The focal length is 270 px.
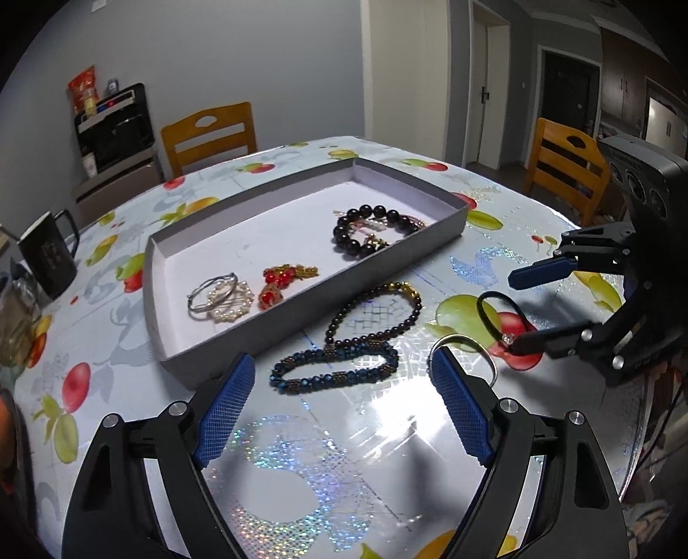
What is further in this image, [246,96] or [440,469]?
[246,96]

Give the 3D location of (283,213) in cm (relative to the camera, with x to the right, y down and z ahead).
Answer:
(-7.3, -8.6, 30.5)

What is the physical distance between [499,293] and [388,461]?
15.8cm

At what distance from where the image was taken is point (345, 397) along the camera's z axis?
0.472ft

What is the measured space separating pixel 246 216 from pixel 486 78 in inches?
138.80

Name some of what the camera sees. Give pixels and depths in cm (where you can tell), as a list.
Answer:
- silver ring (465, 339)
- black bead bracelet (365, 231)
- black mug (47, 258)
- grey tray (309, 296): 16.3 cm
- charm (485, 314): 18.0 cm
- pearl bracelet (228, 301)

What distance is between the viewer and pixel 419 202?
291mm

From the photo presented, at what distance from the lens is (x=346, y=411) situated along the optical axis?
5.41 inches

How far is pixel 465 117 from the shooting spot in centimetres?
197.6

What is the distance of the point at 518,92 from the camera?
213.0 cm

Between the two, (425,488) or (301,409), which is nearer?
(425,488)

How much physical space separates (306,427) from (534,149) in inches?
52.08

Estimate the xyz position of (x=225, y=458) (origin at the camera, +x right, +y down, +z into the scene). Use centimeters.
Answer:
(-6.7, 9.7, 11.4)

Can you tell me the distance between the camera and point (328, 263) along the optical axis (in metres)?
0.233

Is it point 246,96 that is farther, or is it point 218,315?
point 246,96

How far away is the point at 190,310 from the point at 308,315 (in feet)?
0.345

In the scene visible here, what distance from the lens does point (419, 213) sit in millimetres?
290

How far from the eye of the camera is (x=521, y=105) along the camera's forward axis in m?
2.303
